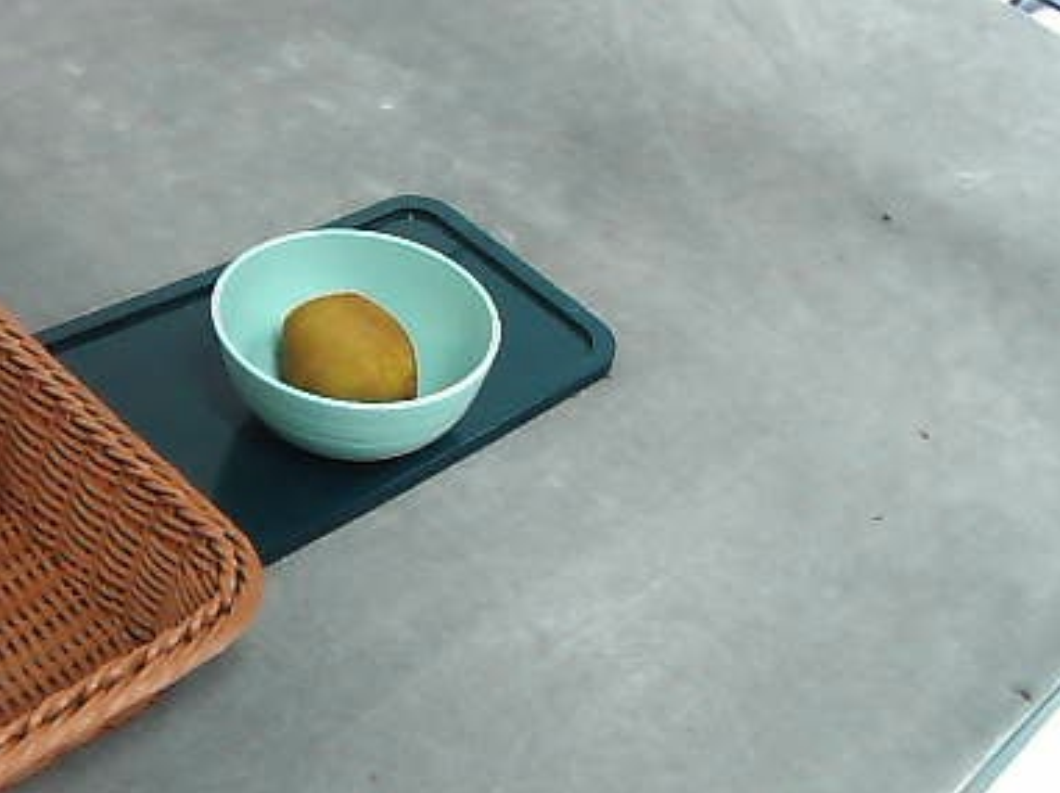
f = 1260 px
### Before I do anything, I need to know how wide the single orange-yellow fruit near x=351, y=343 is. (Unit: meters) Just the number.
0.058

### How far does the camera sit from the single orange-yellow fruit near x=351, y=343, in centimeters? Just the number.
53.5

